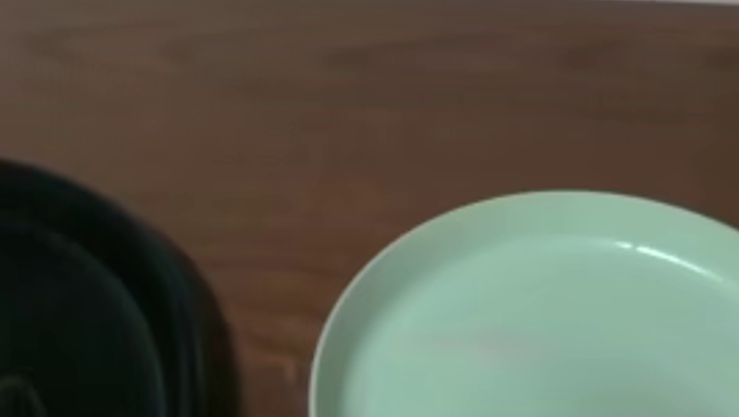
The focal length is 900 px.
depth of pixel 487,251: 0.346 meters
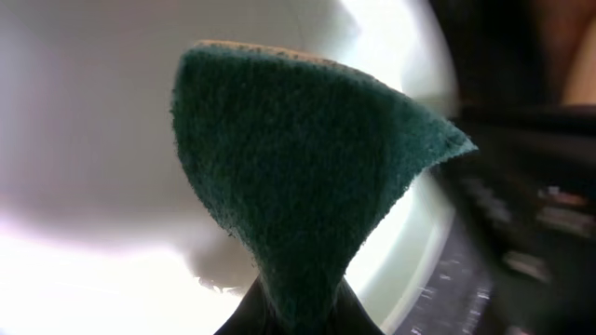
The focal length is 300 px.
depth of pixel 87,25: 0.085 meters
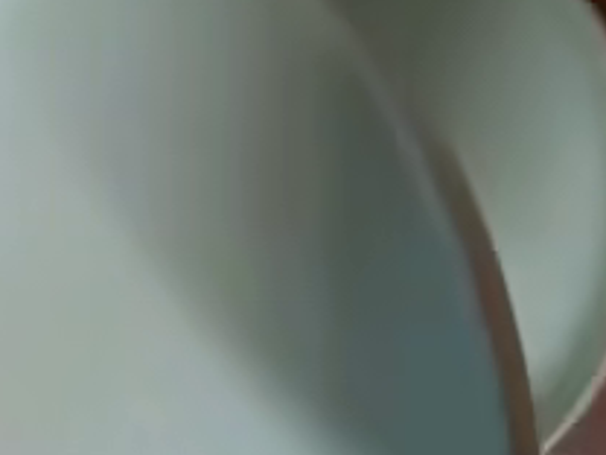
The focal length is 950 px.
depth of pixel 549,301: 0.260 meters
